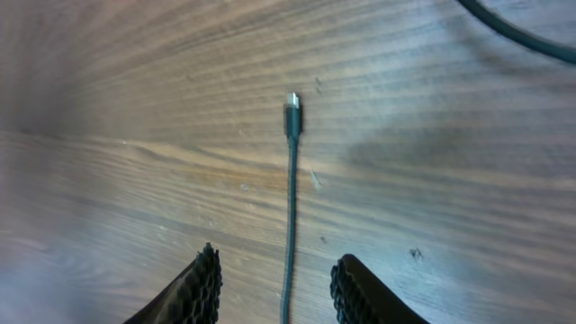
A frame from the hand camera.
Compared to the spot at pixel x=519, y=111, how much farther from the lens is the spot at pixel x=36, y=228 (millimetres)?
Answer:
271
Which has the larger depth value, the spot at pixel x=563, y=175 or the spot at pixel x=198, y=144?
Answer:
spot at pixel x=198, y=144
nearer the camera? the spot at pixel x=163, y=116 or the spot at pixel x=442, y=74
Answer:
spot at pixel x=442, y=74
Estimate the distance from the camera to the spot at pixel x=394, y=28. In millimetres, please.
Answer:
153
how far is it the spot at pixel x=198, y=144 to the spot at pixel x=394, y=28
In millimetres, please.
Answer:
161
